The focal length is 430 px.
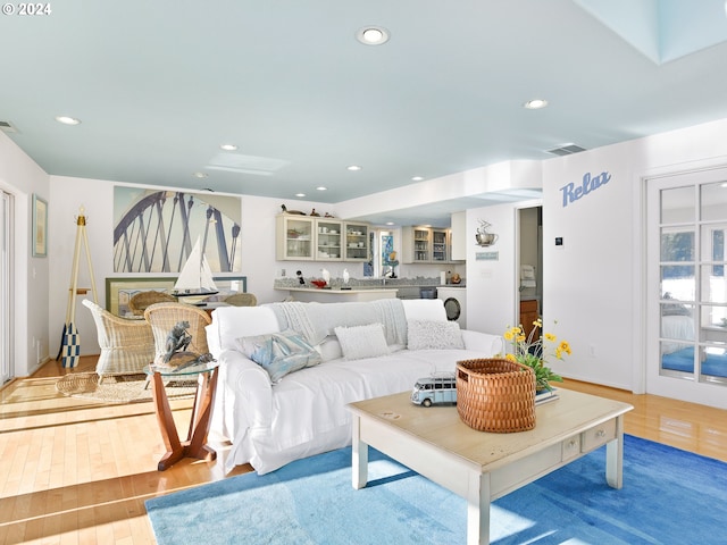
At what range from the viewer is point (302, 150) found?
4535 millimetres

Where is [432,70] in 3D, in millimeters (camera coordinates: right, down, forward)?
(432, -1268, 2713)

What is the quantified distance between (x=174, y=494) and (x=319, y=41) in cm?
251

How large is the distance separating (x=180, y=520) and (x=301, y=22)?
2.46m

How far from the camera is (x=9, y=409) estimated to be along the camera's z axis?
3.57 metres

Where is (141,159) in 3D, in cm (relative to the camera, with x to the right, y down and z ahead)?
(-252, -128, 489)

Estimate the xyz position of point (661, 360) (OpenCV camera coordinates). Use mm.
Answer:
(2809, 829, 4062)

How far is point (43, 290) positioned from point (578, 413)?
6082 millimetres

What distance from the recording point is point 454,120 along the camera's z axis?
11.9 ft

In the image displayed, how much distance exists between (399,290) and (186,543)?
6.56m

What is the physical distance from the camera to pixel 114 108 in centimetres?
332

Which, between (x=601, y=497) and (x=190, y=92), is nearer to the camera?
(x=601, y=497)

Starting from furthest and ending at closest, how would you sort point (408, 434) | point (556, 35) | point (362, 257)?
point (362, 257), point (556, 35), point (408, 434)

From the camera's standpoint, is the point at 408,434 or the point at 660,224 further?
the point at 660,224

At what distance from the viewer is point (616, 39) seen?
2.35m

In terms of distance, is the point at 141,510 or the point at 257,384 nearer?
the point at 141,510

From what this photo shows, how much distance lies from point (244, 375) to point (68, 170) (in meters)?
4.69

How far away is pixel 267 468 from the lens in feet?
7.92

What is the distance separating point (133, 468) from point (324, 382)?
1206 mm

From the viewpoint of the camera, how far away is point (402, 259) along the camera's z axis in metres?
8.66

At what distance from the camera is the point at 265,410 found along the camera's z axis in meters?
2.46

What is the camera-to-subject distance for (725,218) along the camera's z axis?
3641mm

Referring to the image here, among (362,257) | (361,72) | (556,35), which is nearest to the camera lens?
(556,35)
